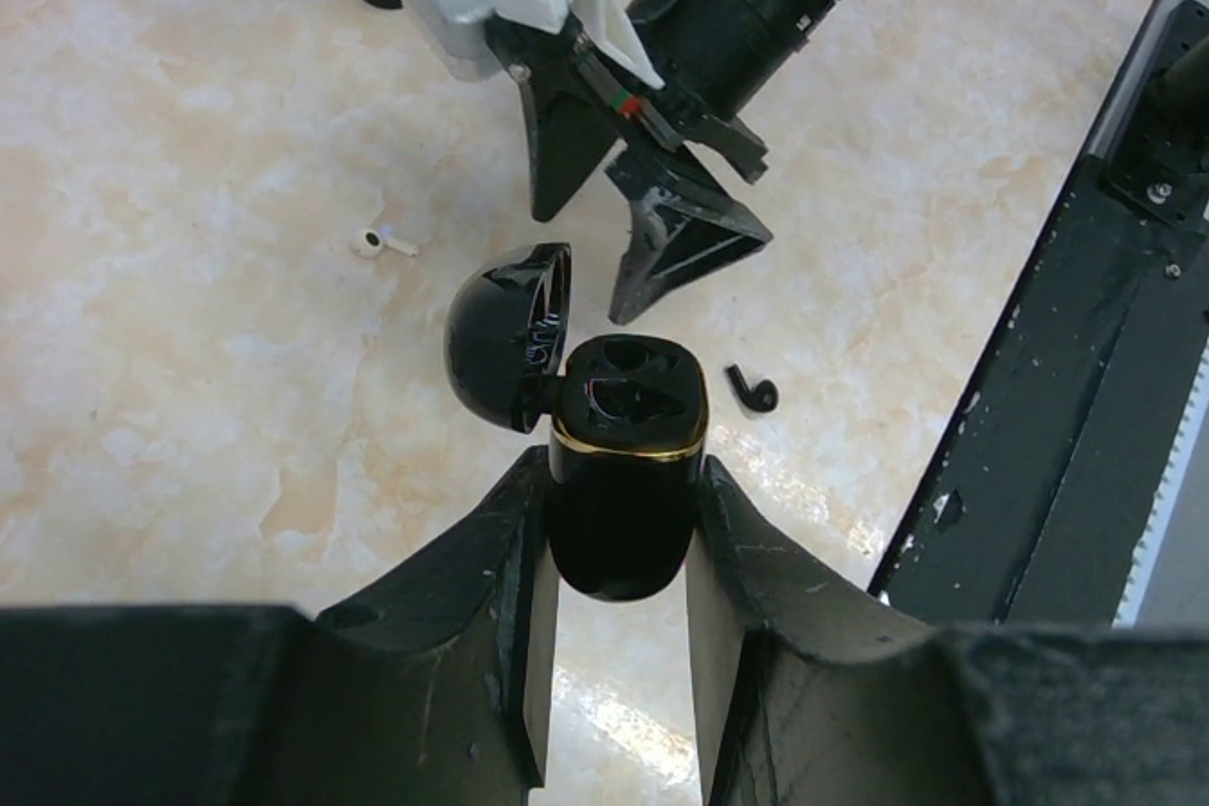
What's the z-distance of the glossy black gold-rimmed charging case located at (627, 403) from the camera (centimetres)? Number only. 10.8
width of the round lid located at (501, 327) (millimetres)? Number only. 18
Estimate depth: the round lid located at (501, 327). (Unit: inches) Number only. 4.4
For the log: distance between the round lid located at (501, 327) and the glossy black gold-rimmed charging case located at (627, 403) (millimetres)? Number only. 22
